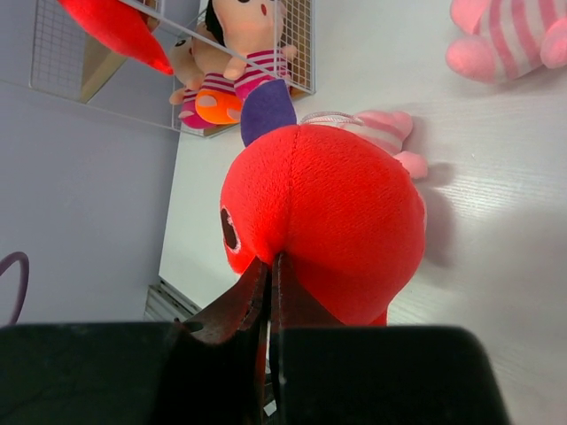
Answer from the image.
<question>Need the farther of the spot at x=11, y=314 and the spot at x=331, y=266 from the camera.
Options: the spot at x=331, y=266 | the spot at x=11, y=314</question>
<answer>the spot at x=11, y=314</answer>
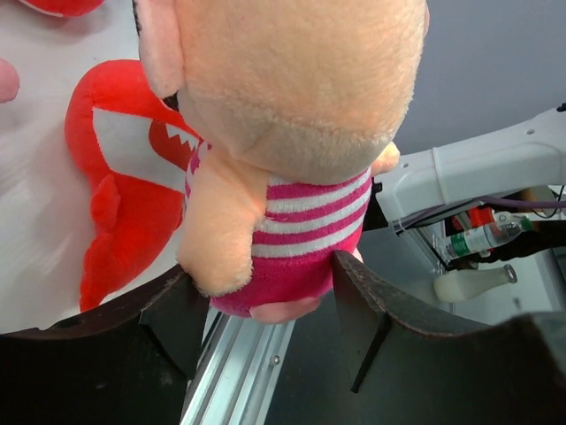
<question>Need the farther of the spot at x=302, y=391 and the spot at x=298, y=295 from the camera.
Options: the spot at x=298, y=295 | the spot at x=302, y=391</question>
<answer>the spot at x=302, y=391</answer>
